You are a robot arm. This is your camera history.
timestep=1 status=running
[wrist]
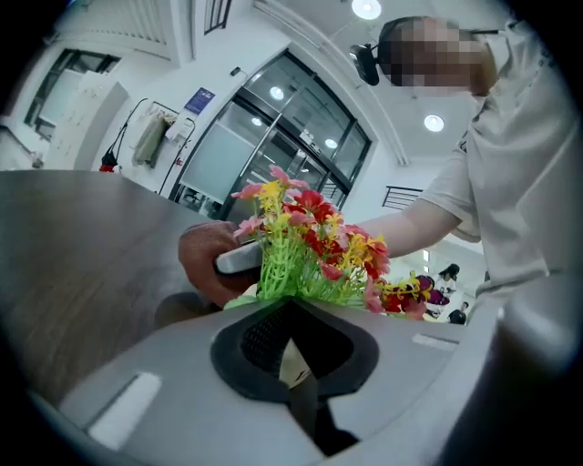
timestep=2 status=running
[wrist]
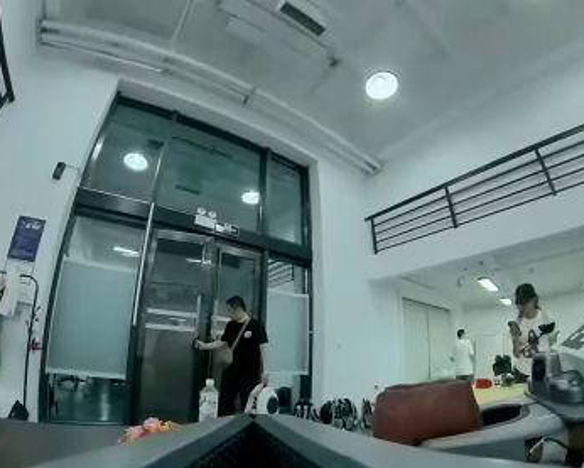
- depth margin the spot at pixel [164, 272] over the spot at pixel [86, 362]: 0.9 meters
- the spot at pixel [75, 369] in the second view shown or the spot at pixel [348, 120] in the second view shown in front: the spot at pixel [75, 369] in the second view shown
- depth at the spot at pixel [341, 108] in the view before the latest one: 3.0 meters
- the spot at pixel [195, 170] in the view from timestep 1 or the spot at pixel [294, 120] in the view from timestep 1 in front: the spot at pixel [195, 170] in the view from timestep 1
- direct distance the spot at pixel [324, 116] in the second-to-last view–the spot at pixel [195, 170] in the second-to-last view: 3.2 meters
